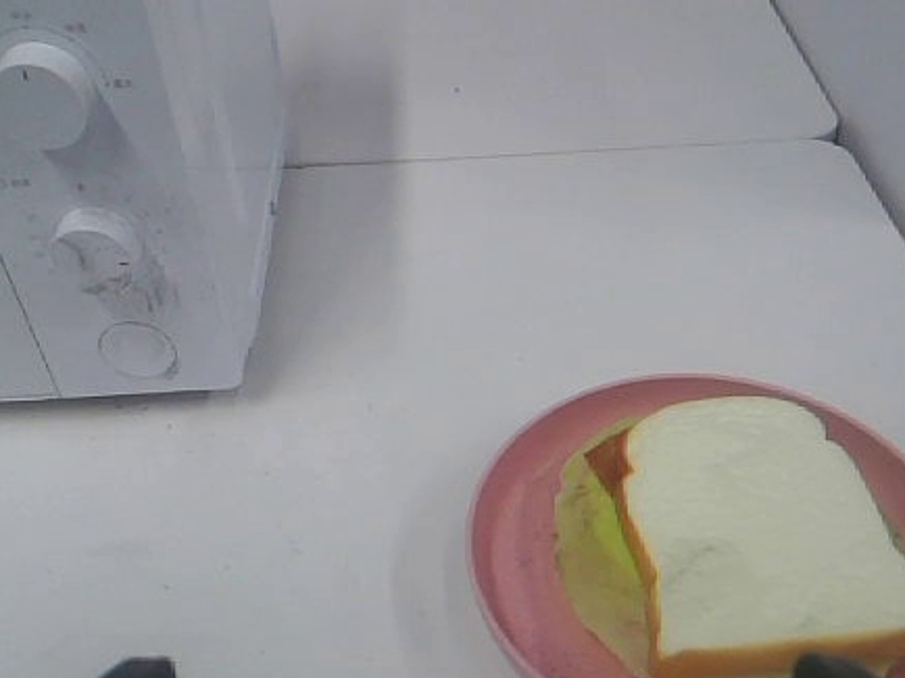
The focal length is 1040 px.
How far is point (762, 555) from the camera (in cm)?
40.9
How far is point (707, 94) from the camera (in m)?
0.773
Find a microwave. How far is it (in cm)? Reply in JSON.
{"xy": [49, 176], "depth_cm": 44.4}
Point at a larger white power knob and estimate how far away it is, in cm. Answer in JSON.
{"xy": [38, 84], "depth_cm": 39.9}
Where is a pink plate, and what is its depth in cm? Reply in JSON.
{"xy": [534, 624], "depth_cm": 44.5}
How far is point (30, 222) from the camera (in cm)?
46.1
